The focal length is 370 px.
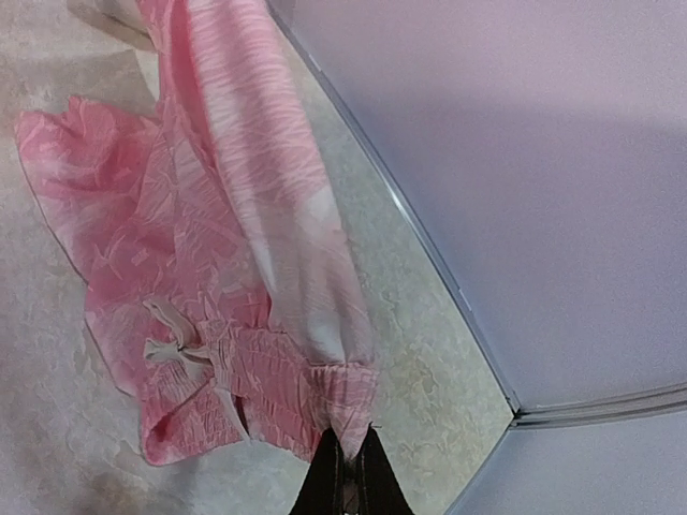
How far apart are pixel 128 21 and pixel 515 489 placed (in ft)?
3.16

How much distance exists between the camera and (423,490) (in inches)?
17.09

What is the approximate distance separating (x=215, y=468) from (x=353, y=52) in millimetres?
643

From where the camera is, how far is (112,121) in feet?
1.16

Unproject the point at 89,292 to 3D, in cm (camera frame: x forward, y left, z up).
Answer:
(31.0, 26.1, -3.7)

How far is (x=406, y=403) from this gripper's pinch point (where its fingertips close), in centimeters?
41.4

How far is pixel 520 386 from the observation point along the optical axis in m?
0.60

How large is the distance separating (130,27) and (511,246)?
2.300 feet

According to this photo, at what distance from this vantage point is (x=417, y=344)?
0.52 meters

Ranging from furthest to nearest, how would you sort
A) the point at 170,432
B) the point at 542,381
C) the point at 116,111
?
the point at 542,381 → the point at 116,111 → the point at 170,432

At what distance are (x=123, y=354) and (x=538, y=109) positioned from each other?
0.56m

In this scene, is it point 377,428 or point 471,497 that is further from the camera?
point 471,497

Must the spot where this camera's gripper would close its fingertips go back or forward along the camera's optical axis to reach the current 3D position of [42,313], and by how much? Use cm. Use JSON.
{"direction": "forward", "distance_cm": 19.0}

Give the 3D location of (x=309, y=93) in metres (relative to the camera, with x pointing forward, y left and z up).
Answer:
(0.583, 0.061, 0.278)

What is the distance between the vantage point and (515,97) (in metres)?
0.42

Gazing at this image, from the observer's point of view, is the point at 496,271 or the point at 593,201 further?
the point at 496,271

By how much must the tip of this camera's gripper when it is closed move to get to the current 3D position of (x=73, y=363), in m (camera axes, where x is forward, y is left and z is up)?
(0.193, 0.274, -0.055)

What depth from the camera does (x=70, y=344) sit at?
0.953 feet

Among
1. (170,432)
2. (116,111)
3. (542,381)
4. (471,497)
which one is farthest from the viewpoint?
(542,381)

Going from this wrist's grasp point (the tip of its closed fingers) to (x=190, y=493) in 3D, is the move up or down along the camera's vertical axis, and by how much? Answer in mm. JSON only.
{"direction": "down", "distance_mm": 192}

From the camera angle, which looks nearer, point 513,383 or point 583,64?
point 583,64

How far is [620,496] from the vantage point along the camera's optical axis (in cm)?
31.0

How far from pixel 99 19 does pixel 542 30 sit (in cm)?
66.1

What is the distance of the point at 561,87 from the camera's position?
1.219 ft

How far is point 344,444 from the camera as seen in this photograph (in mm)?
79

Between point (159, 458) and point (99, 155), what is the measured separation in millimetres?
327

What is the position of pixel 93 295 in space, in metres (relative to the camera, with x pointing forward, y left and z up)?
(0.309, 0.254, -0.040)
